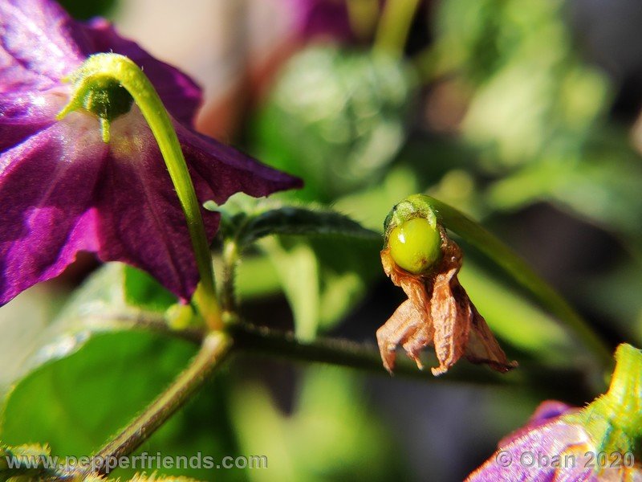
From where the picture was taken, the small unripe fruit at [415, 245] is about 0.055 m away.
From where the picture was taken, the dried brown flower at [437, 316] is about 0.056 m away.
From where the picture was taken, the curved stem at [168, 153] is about 0.059 m away.
